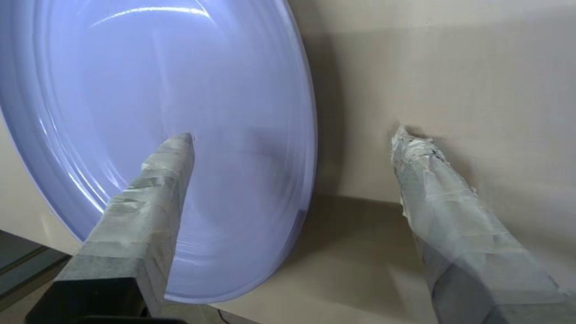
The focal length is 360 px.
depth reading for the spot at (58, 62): 0.185 m
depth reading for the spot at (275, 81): 0.143 m
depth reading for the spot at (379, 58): 0.120 m
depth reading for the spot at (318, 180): 0.148 m
